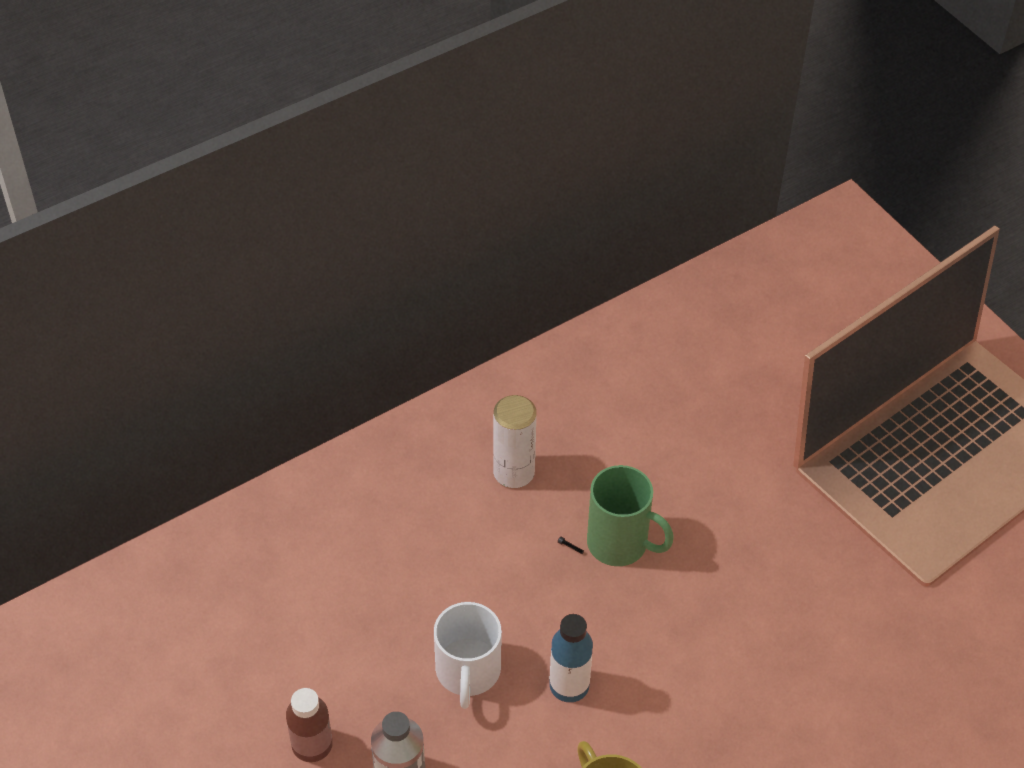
The mug @ (x=622, y=531) lies at roughly 217 cm from the camera.
The distance from the camera to the can @ (x=514, y=441) is 222 cm.
The range from the camera to the bottle @ (x=397, y=743) is 197 cm.
The segment joining the mug @ (x=622, y=531) and the can @ (x=514, y=441) has a length of 18 cm.
Pixel (x=494, y=624) lies at roughly 210 cm from the camera.
Pixel (x=12, y=742) is at a depth of 208 cm.
